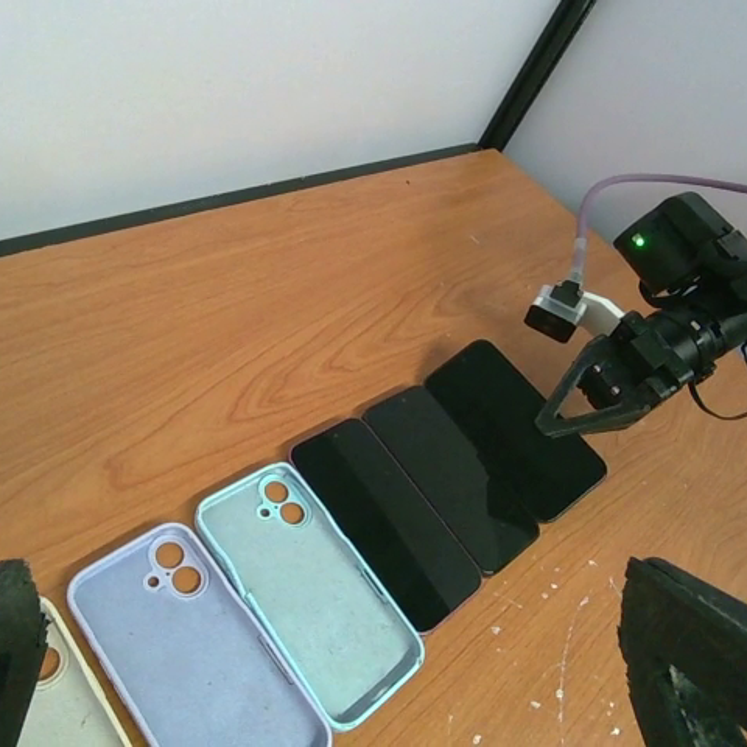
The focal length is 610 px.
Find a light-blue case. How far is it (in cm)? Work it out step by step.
Pixel: (341, 631)
Edges: (237, 482), (387, 698)
Size in pixels = sqrt((387 - 237)^2 + (698 - 482)^2) = 263 px
True size: about 15.2 cm
Distance = focal length * true size / size in pixels = 610 * 15.2 / 263 = 35.3 cm
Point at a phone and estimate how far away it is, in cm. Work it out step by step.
Pixel: (372, 498)
Edges: (322, 433), (455, 609)
Size in pixels = sqrt((455 - 322)^2 + (609 - 433)^2) = 221 px
True size: about 14.4 cm
Distance = focal length * true size / size in pixels = 610 * 14.4 / 221 = 39.7 cm
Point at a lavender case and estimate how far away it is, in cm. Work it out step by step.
Pixel: (189, 660)
Edges: (129, 709), (257, 623)
Size in pixels = sqrt((257 - 129)^2 + (709 - 623)^2) = 154 px
True size: about 7.7 cm
Distance = focal length * true size / size in pixels = 610 * 7.7 / 154 = 30.5 cm
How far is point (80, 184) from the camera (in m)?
0.486
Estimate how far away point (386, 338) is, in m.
0.529
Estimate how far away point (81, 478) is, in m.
0.363
